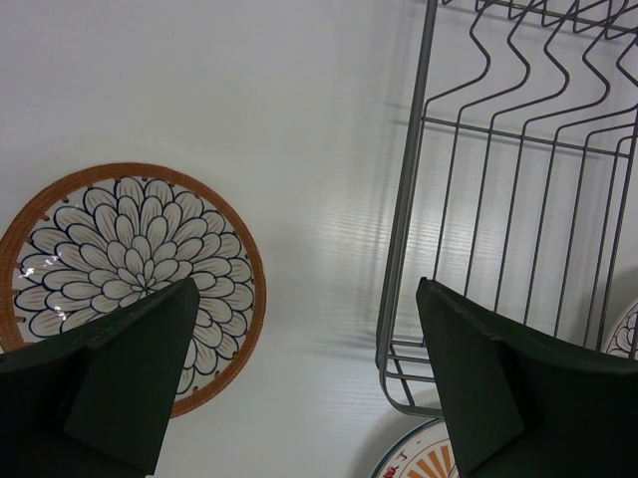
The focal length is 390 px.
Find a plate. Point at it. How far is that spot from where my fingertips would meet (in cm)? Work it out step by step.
Where the fingertips would meet: at (305, 287), depth: about 14.9 cm
Plate: at (118, 231), depth: about 31.8 cm
Ahead = object depth - fingertip depth = 31.8 - 14.9 = 16.9 cm
Right of the fingertips: about -16.1 cm
Down from the fingertips: about -2.5 cm
Total distance = sqrt(ahead^2 + right^2 + down^2) = sqrt(16.9^2 + (-16.1)^2 + (-2.5)^2) = 23.5 cm
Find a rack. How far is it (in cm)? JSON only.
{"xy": [525, 146], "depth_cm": 35.9}
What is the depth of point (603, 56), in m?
0.36
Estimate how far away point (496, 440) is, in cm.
8.1
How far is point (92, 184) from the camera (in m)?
0.30
